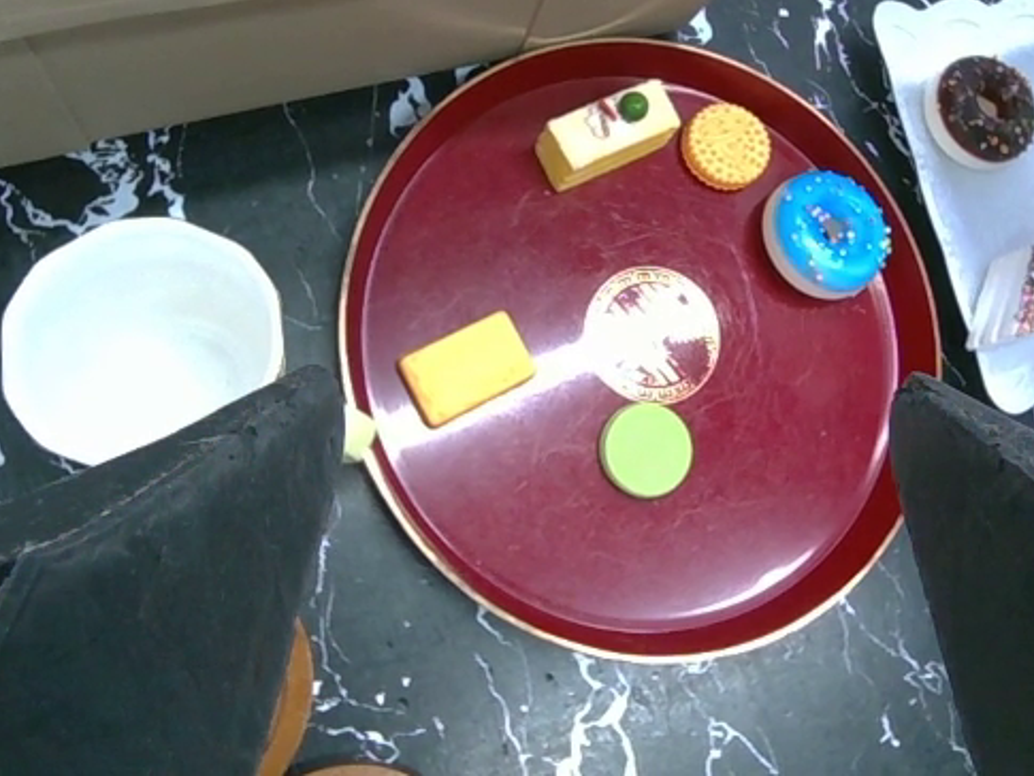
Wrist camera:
If this image were mirrored left-to-right, would the yellow slab cake at 595,137 then be to the left or right of the chocolate doughnut at 986,114?
A. left
B. right
Answer: B.
Viewed from the camera, which direction does the green disc at 647,446 move if it trades places with the chocolate doughnut at 986,114: right or left?
A. left
B. right
Answer: B.
Sweeping your gaze from the left side of the picture, which of the green disc at 647,446 or the blue doughnut at 828,227 would you notice later?
A. the green disc
B. the blue doughnut
Answer: B.
If this photo were flipped vertically, top to bottom, would the yellow slab cake at 595,137 be on the right or left side of the blue doughnut at 828,227?
A. left
B. right
Answer: A.
